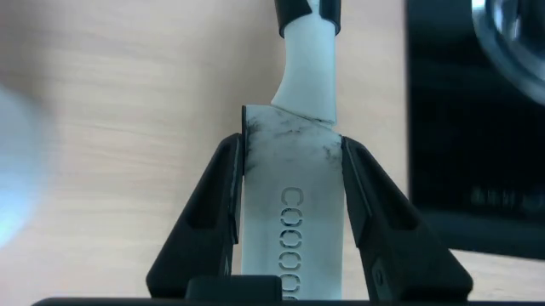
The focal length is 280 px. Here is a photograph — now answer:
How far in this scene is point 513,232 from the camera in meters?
0.255

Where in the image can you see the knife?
[293,184]

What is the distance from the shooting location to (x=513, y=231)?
0.255m

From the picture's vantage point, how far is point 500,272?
25.2 centimetres

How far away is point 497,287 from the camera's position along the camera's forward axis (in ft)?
0.813

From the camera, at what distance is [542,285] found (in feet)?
0.817

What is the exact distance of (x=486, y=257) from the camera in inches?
10.04

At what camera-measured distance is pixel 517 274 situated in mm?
252

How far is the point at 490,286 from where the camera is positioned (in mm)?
248
